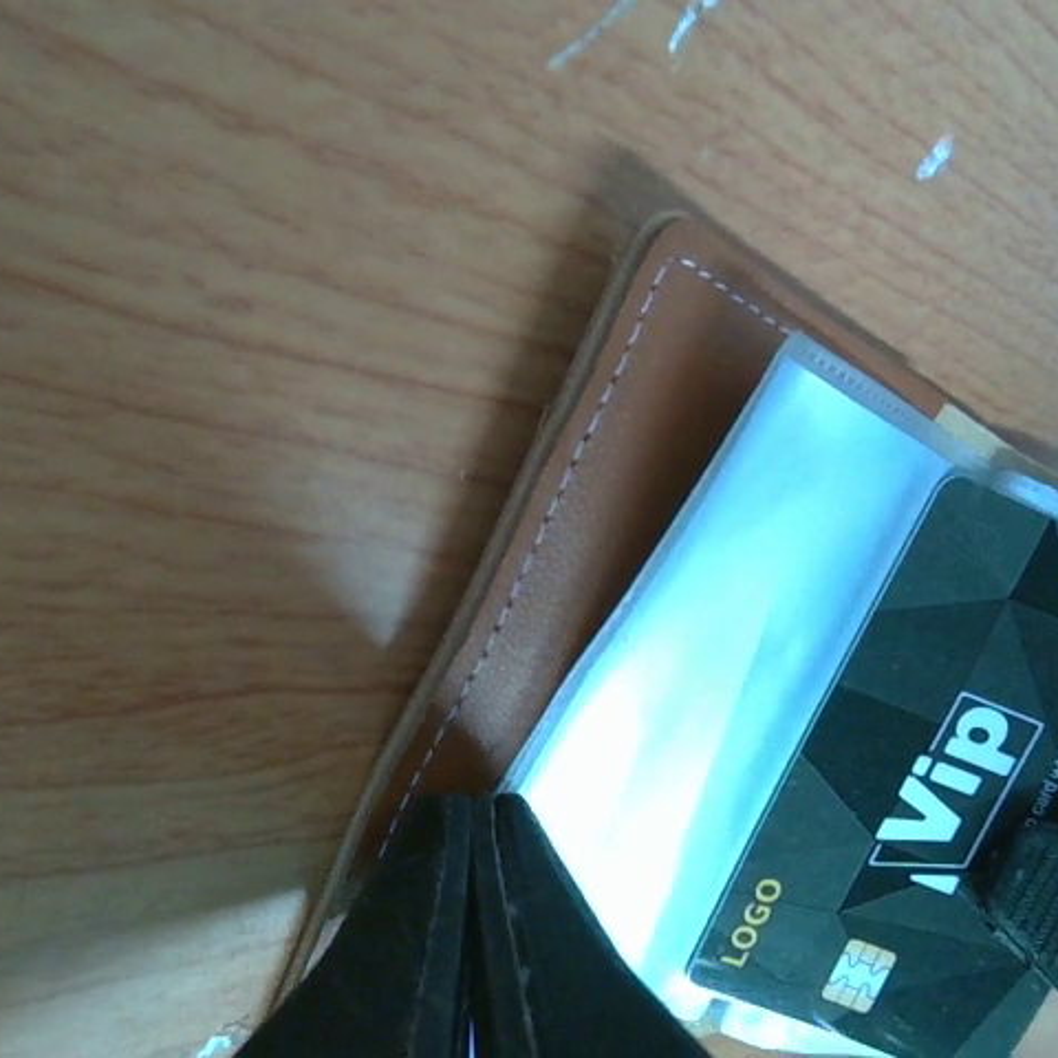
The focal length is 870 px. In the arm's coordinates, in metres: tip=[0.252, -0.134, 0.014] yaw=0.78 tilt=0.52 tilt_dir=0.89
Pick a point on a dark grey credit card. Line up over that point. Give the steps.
Dark grey credit card: at (997, 704)
Spot straight below the gripper: (446, 823)
Offset right in the picture ≈ 0.086 m
Offset up in the picture ≈ -0.004 m
Picture right, in the arm's axes = (cos(yaw), sin(yaw)) = (cos(0.78), sin(0.78)) = (0.711, 0.703)
Picture up, in the arm's axes = (-sin(yaw), cos(yaw)) = (-0.703, 0.711)
Move = offset right × picture right + offset up × picture up = 0.086 × (0.711, 0.703) + (-0.004) × (-0.703, 0.711) = (0.064, 0.058) m
Goal = tip + move = (0.252, -0.134) + (0.064, 0.058) = (0.316, -0.076) m
Length of the move = √(0.064² + 0.058²) = 0.086 m
Lined up already (within 0.02 m)? 0.086 ≥ 0.02, so no
